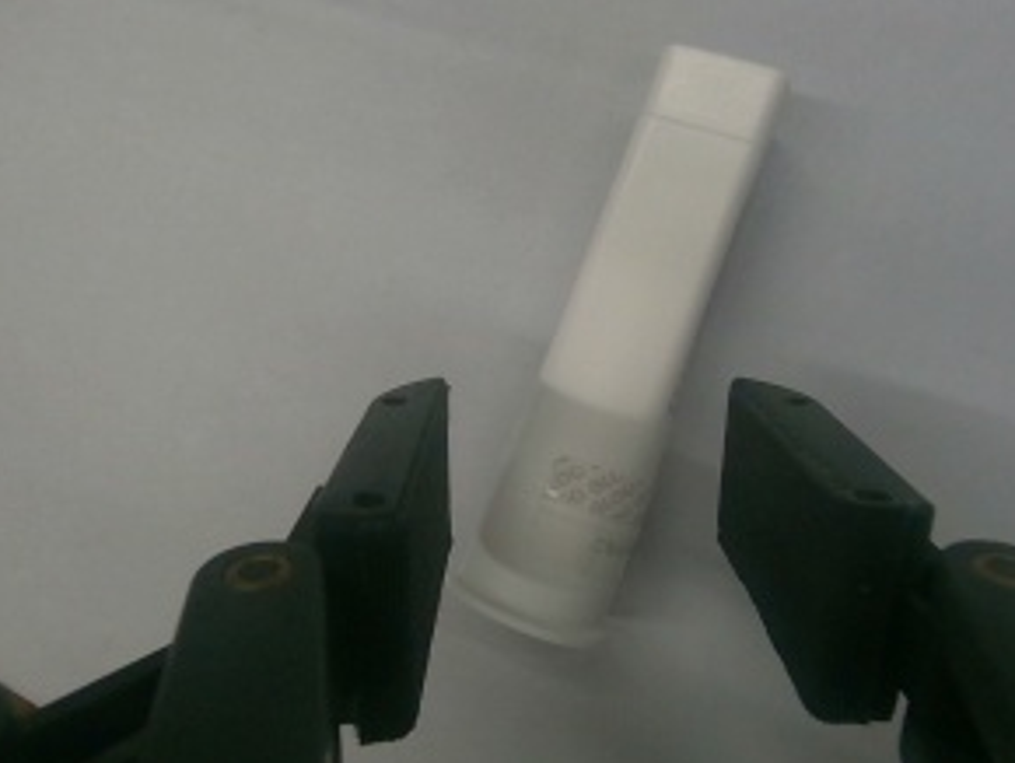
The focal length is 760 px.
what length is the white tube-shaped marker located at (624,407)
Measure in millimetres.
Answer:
It's 88 millimetres long.
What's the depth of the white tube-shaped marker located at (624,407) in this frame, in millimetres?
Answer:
Around 108 millimetres.
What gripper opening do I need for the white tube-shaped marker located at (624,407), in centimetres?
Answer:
Close to 2 centimetres.
